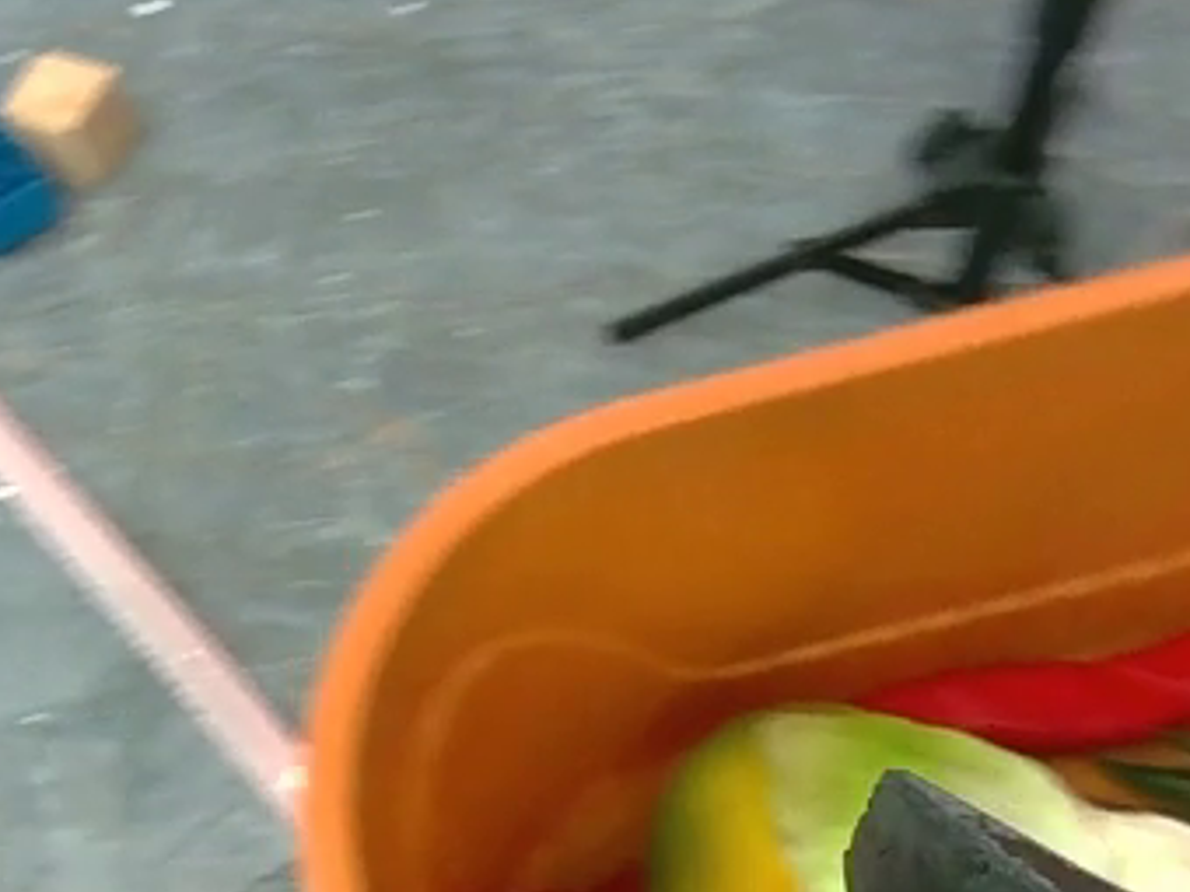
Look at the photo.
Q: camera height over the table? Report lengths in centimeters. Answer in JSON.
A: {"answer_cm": 39.9}
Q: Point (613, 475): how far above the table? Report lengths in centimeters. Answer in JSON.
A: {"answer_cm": 16.1}
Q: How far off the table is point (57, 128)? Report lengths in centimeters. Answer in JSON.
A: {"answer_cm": 2.9}
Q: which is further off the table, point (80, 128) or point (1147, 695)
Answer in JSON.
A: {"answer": "point (1147, 695)"}
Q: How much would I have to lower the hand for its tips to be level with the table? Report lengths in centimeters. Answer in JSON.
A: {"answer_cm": 25.8}
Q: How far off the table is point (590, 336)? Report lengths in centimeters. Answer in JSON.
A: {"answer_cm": 0.0}
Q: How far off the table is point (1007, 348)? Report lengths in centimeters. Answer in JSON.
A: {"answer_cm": 16.7}
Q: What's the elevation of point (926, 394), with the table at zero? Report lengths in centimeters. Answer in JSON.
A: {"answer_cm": 15.9}
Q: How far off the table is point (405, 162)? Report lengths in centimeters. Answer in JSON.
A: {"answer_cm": 0.0}
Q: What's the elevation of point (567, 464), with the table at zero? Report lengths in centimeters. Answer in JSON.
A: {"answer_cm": 16.8}
